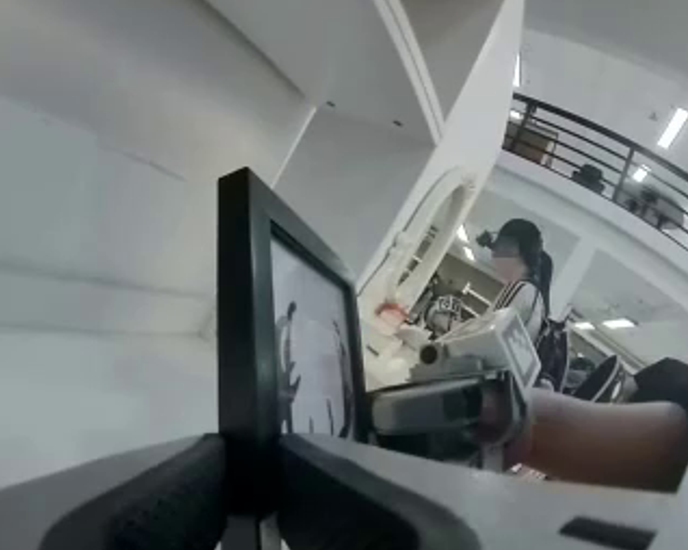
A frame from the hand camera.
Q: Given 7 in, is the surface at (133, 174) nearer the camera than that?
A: no
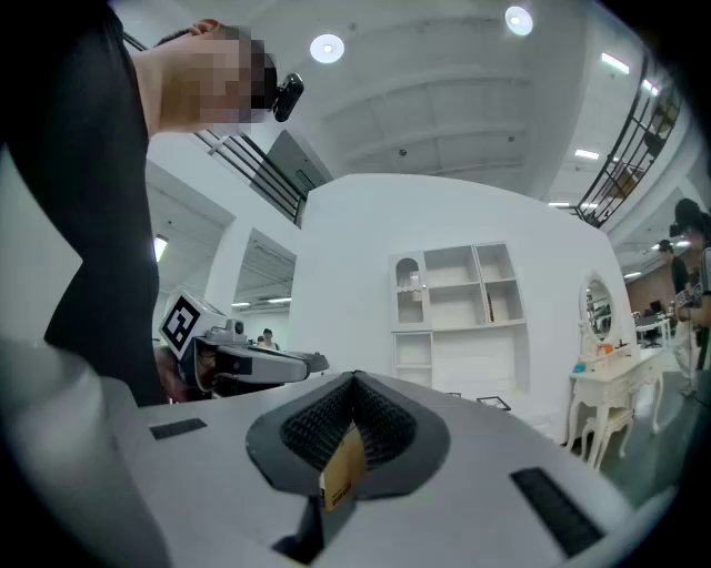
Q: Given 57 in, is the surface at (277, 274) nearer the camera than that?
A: no
